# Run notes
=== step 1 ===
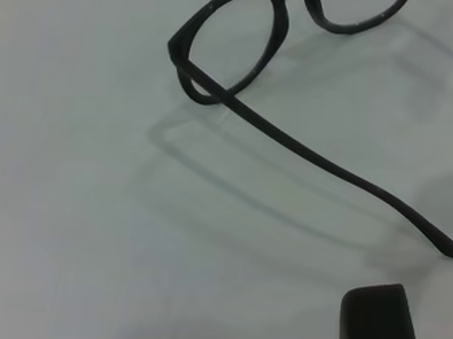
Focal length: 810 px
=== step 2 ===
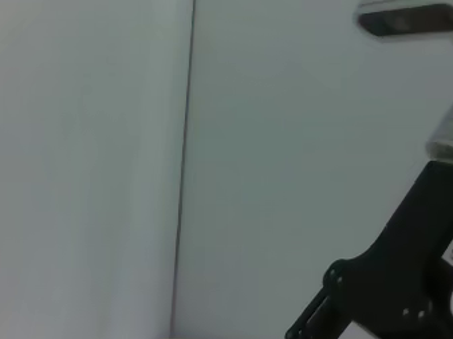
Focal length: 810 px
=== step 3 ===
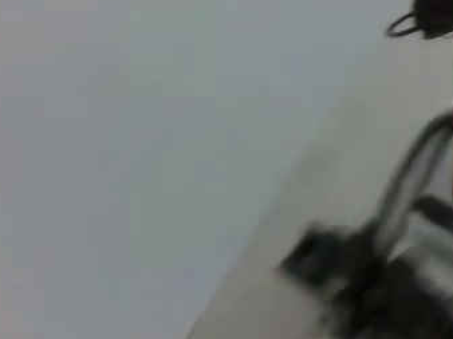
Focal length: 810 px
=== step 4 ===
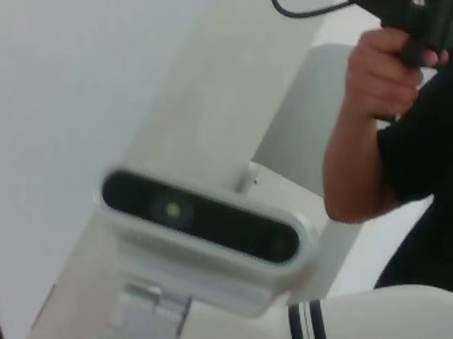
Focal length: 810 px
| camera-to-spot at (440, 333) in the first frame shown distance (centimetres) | 29.7 |
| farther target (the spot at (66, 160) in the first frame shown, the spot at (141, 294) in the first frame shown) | spot at (66, 160) in the first frame shown |
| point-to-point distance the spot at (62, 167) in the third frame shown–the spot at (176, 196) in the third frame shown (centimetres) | 10.4 |
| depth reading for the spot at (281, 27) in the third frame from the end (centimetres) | 83.4 |
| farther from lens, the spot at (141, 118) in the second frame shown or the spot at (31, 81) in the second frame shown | spot at (141, 118) in the second frame shown |
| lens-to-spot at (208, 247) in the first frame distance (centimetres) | 33.4 |
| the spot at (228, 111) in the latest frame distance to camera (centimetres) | 135.0 |
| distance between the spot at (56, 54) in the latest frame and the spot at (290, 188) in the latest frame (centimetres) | 84.4 |
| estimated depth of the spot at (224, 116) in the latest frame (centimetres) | 134.7 |
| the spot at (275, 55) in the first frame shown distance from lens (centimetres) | 41.5 |
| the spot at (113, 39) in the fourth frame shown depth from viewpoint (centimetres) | 65.9 |
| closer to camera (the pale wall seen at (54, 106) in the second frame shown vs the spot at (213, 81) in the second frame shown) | pale wall seen at (54, 106) in the second frame shown |
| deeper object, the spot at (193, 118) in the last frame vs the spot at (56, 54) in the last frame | spot at (193, 118) in the last frame |
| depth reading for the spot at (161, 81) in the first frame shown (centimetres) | 41.1 |
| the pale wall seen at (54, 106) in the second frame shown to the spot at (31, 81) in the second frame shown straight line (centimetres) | 3.7 |
